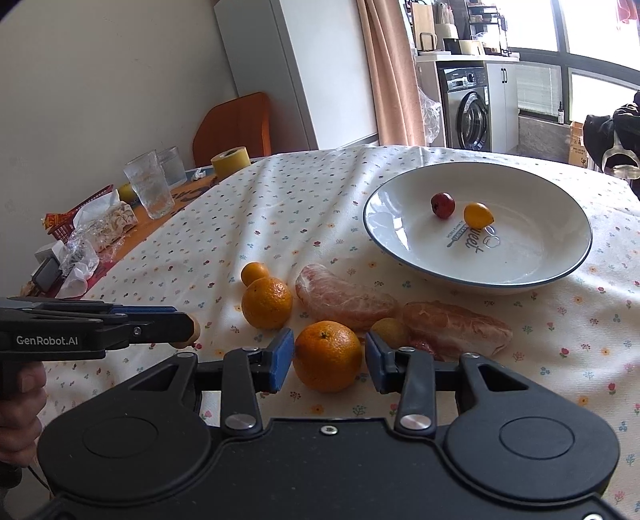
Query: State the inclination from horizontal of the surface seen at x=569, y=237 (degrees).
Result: 44
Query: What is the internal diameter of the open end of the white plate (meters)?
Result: 0.20
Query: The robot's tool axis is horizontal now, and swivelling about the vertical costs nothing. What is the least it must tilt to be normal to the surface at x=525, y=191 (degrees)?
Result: 51
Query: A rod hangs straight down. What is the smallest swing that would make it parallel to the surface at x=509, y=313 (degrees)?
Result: 90
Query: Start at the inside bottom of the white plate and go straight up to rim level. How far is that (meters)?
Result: 0.03
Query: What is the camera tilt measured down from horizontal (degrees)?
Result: 35
